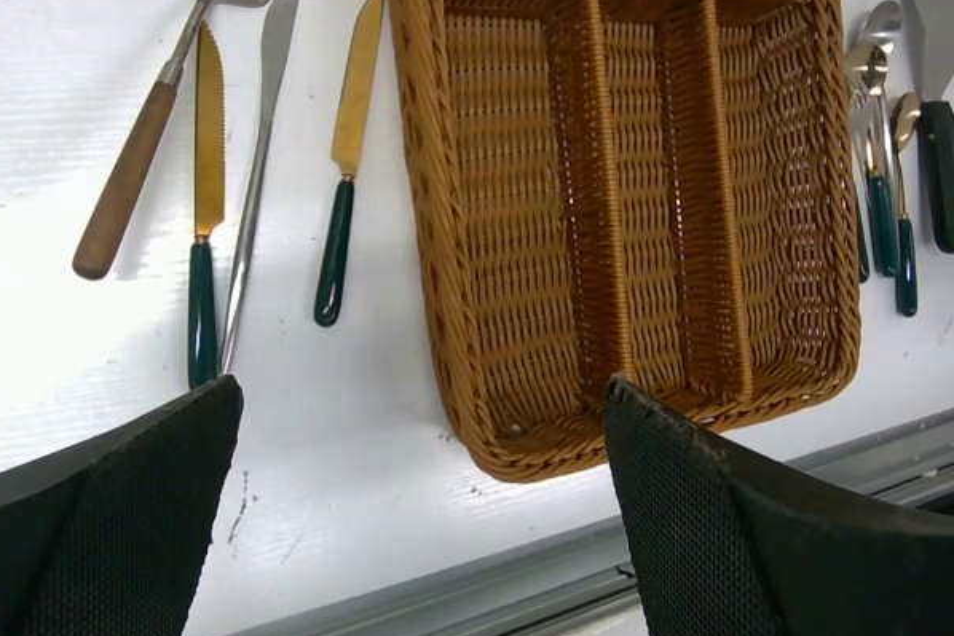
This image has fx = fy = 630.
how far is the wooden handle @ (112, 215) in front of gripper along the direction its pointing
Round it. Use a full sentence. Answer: Depth-wise, along the approach, the wooden handle @ (112, 215) lies in front of the fingers by 12 cm.
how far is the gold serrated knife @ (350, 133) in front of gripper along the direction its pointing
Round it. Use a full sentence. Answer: Depth-wise, along the approach, the gold serrated knife @ (350, 133) lies in front of the fingers by 22 cm.
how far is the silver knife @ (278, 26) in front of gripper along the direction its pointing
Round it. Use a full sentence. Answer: Depth-wise, along the approach, the silver knife @ (278, 26) lies in front of the fingers by 25 cm.
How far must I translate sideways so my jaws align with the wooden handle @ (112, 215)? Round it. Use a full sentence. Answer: The sideways correction needed to align the end effector with the wooden handle @ (112, 215) is 13 cm left.
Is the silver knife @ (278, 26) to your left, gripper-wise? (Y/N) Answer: Y
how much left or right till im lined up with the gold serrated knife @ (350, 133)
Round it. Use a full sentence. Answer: The side offset from the fingertips to the gold serrated knife @ (350, 133) works out to 5 cm left.
